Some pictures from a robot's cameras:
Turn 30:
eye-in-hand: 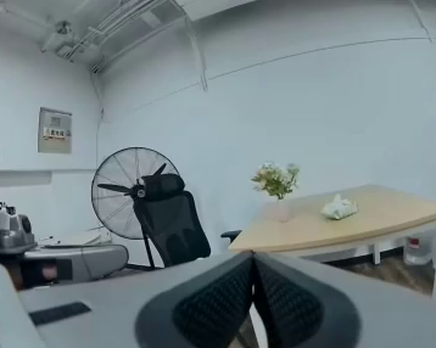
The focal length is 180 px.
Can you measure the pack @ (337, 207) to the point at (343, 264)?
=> 1.10 m
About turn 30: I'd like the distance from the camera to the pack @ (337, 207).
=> 0.71 m
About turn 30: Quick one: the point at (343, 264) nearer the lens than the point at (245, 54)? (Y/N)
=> Y
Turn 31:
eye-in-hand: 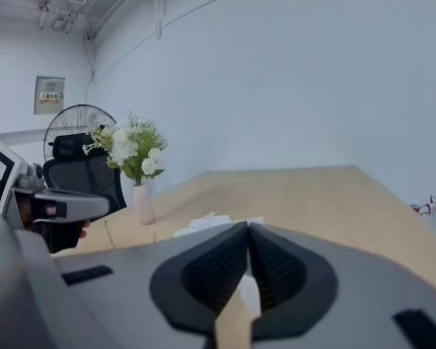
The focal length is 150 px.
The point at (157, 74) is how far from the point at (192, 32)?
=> 0.47 m
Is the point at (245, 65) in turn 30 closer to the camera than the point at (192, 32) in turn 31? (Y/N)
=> N
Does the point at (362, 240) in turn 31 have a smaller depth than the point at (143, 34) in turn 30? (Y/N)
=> Y
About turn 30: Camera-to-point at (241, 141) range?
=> 1.69 m
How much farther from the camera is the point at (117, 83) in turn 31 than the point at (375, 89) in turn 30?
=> 0.40 m
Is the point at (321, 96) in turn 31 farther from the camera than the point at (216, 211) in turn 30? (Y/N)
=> N
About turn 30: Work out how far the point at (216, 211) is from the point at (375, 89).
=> 1.92 m
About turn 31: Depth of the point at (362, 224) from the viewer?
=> 0.26 m
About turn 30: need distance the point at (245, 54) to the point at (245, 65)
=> 0.13 m
